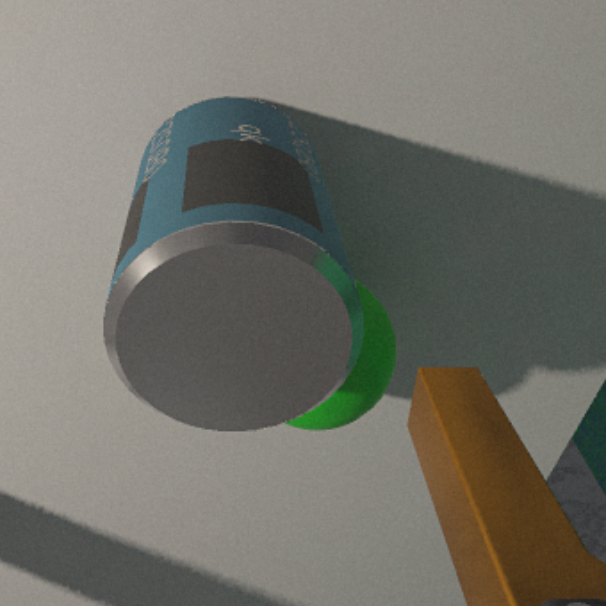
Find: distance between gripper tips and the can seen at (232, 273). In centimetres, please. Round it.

8 cm

